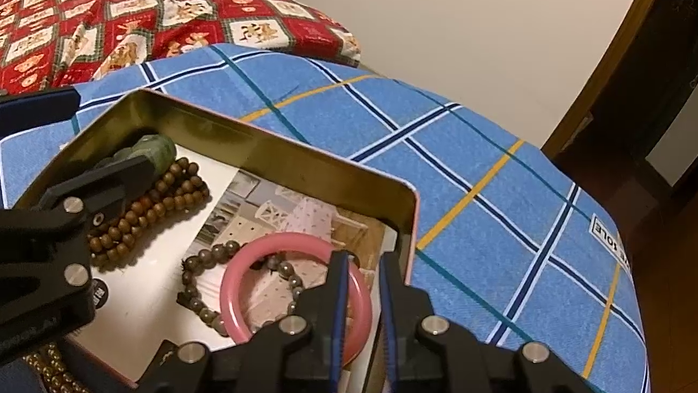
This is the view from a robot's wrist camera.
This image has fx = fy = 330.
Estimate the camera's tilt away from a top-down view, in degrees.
41°
